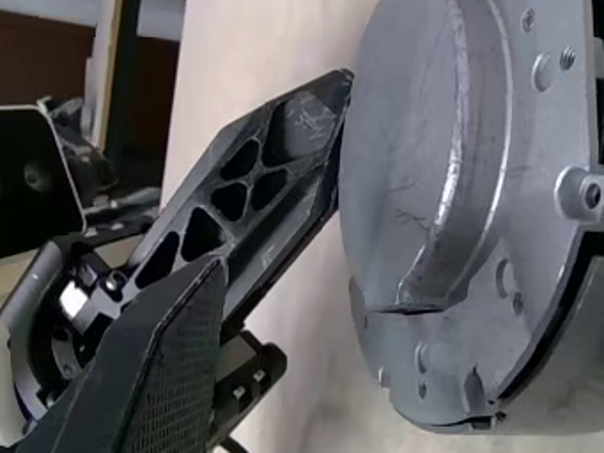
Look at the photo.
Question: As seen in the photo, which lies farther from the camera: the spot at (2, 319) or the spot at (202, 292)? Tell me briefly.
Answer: The spot at (2, 319) is farther.

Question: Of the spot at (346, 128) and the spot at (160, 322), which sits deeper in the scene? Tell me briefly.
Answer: The farther one is the spot at (346, 128).

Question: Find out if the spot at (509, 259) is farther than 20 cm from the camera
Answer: Nope

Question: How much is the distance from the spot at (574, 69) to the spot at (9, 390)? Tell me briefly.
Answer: Estimated: 14.1 cm.

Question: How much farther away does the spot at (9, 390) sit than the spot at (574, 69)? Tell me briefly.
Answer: It's 9.1 cm farther away.

